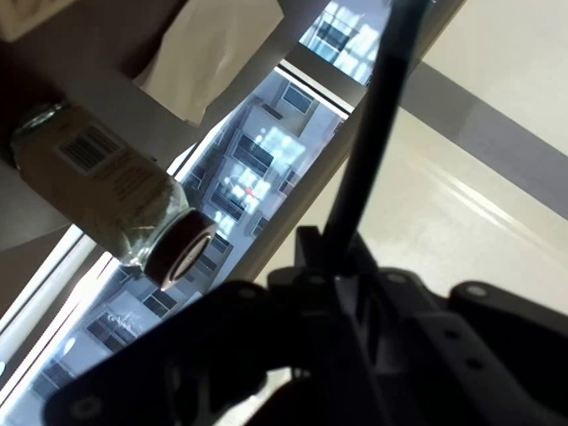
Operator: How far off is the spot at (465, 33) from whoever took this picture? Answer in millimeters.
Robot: 846 millimetres
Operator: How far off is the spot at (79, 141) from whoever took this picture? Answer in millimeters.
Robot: 238 millimetres
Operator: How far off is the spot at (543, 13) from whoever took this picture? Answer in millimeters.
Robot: 837 millimetres
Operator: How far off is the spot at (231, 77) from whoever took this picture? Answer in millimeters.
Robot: 405 millimetres
